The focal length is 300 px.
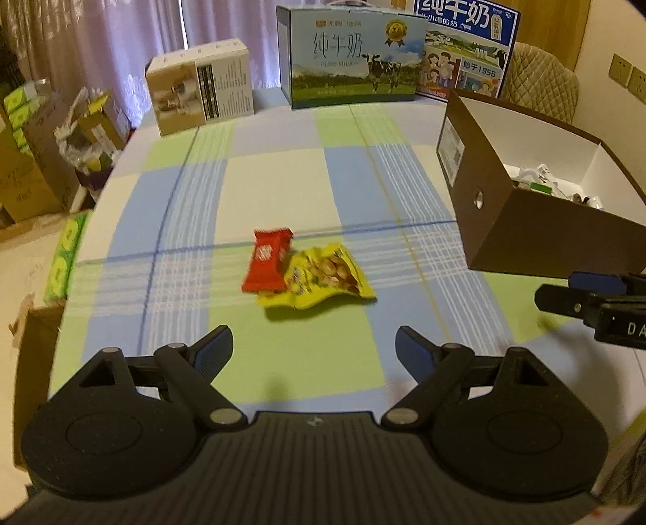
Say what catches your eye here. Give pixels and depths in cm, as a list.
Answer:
- table [283,182]: 39.2 cm
- red snack packet [267,261]: 28.4 cm
- yellow nut packet [323,279]: 27.9 cm
- brown cardboard box [537,226]: 23.8 cm
- white-and-tan box [200,91]: 43.8 cm

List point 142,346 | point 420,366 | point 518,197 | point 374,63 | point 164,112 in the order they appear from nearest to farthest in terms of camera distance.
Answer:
1. point 420,366
2. point 518,197
3. point 142,346
4. point 164,112
5. point 374,63

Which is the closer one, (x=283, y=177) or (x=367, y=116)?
(x=283, y=177)

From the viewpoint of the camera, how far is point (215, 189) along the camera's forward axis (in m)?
0.384

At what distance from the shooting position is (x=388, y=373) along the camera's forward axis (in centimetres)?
23.9

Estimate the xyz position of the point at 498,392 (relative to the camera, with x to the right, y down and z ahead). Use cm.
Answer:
(4.7, 3.5, 6.2)

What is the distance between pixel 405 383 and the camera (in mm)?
233

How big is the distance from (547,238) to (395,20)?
460mm

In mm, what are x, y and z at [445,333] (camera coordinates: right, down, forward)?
(123, 72, 261)

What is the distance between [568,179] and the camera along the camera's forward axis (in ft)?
1.388

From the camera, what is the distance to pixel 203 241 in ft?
1.080

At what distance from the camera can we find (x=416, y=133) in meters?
0.486

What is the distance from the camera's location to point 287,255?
1.041 ft

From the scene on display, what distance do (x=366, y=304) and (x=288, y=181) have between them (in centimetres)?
20.2

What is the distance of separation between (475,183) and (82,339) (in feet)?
1.520

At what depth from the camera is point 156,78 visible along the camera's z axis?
1.266 feet

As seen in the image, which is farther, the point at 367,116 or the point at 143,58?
the point at 143,58

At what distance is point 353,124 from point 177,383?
511mm
